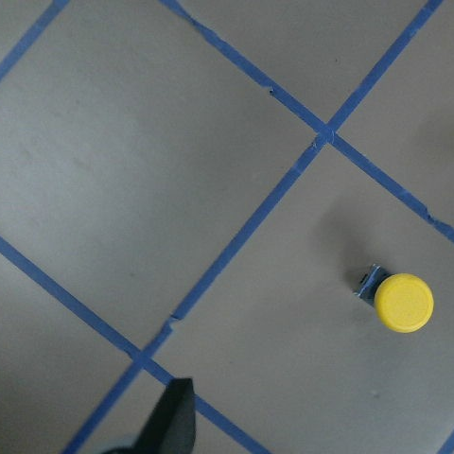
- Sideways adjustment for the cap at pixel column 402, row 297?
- 0.06 m right
